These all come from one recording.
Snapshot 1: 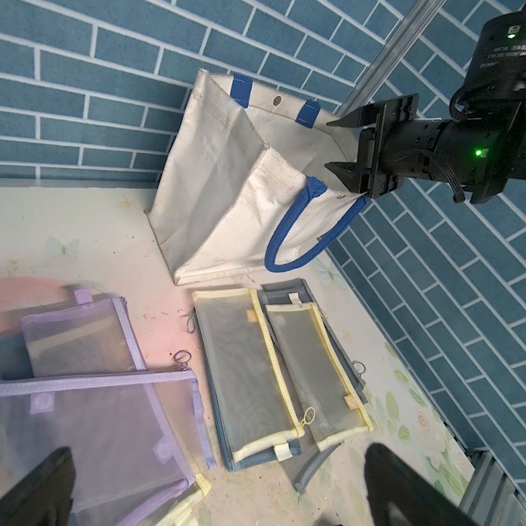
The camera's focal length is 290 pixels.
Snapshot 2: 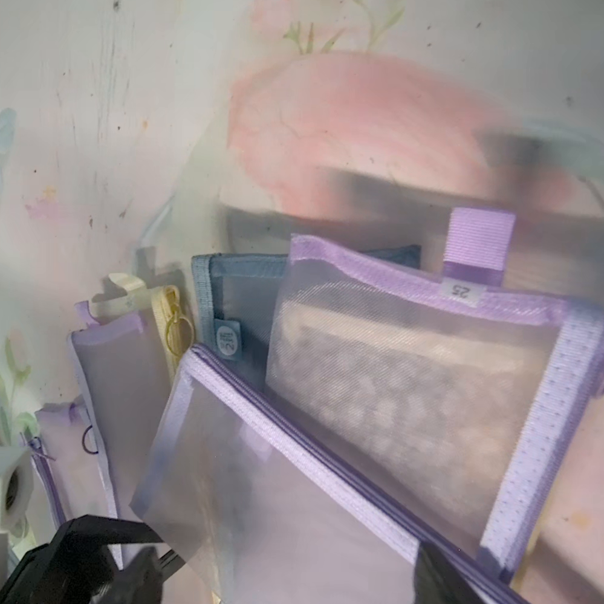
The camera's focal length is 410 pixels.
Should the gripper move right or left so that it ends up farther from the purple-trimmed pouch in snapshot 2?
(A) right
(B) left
(B)
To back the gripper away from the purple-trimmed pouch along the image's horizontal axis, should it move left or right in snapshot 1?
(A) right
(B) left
(A)
